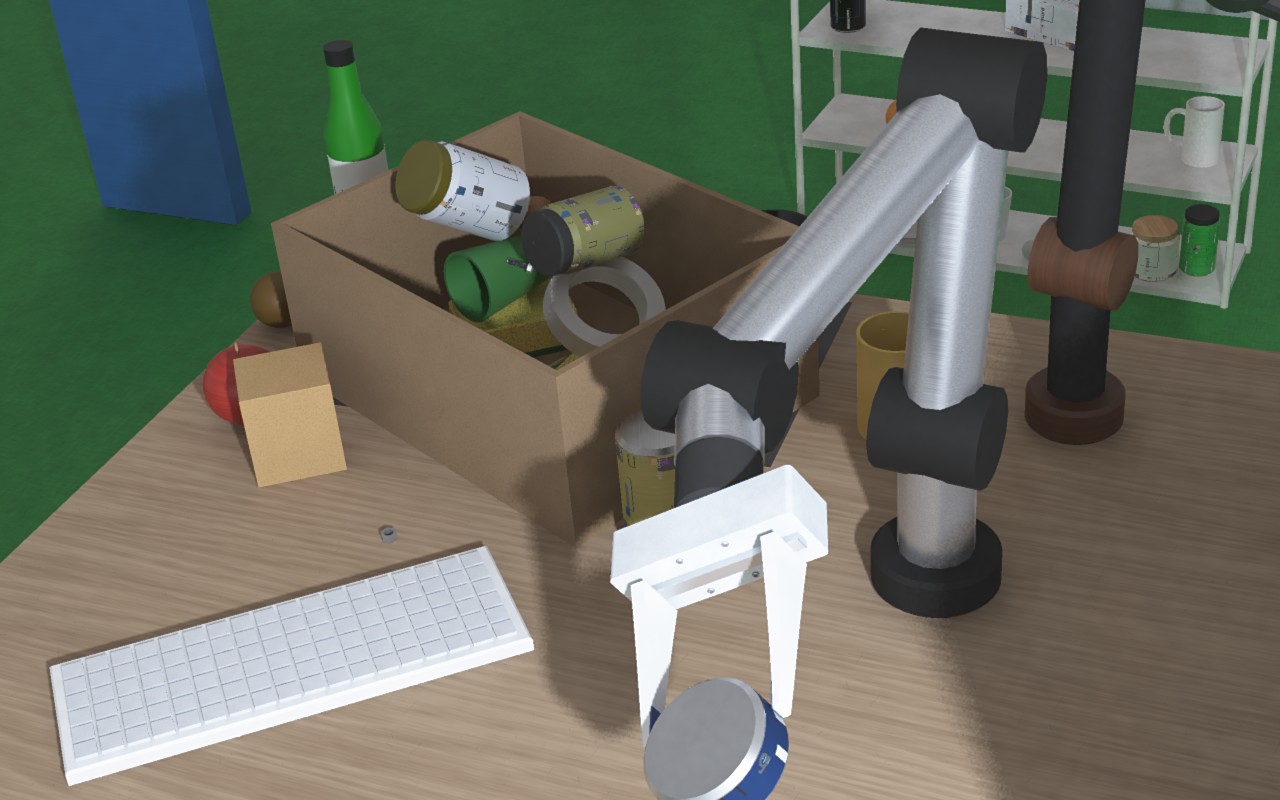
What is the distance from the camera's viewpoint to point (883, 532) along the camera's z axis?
1518mm

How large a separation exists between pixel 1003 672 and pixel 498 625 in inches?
15.28

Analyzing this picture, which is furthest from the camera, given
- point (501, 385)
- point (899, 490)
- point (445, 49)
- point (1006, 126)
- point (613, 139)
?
point (445, 49)

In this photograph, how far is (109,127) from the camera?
3.984 meters

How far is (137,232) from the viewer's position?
400.9 cm

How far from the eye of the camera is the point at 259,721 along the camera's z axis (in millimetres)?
1425

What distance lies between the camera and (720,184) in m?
3.990

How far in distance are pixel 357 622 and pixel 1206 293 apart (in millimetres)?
2345

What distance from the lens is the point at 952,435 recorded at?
4.572 feet

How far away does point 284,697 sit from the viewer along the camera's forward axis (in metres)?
1.435

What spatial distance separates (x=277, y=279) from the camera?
1.895m

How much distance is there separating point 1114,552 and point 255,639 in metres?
0.687

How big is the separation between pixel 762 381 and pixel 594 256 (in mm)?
469

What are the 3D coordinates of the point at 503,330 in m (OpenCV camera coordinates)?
(-0.130, -0.066, 1.810)

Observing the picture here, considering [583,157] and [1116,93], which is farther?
[583,157]

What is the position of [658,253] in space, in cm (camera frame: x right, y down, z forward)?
(1.8, -14.1, 182.8)

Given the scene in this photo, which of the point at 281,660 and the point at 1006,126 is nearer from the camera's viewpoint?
the point at 1006,126
